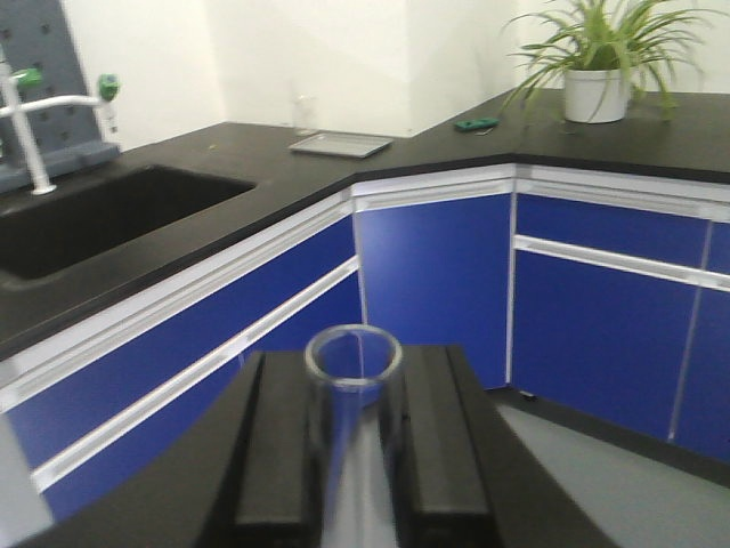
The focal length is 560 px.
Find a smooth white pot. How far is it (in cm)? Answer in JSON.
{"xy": [597, 94], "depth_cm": 137.8}
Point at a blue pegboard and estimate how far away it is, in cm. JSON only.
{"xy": [34, 29], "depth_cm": 132.3}
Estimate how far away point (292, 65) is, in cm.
159.5
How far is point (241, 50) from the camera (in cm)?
169.0
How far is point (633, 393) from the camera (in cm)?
136.1
